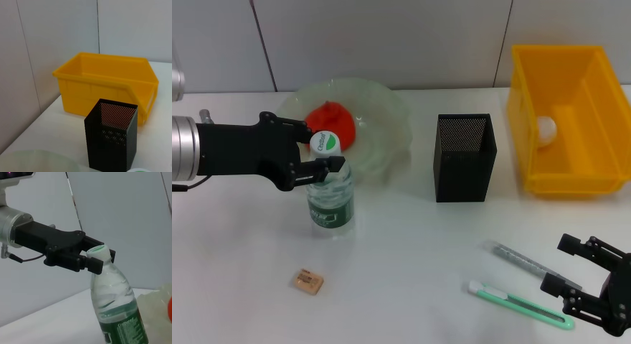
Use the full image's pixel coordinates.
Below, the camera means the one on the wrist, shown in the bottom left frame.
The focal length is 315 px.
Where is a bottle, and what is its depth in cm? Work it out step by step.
Position in the image: (116, 311)
Edges: (93, 304), (133, 292)
Size in pixels = sqrt((133 - 93)^2 + (304 - 292)^2) = 42 px
True size ≈ 6.2 cm
Depth = focal length * true size / size in pixels = 315 * 6.2 / 42 = 46.5 cm
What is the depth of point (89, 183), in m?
0.95
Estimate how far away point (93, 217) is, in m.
0.98
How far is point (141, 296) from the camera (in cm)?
61.4
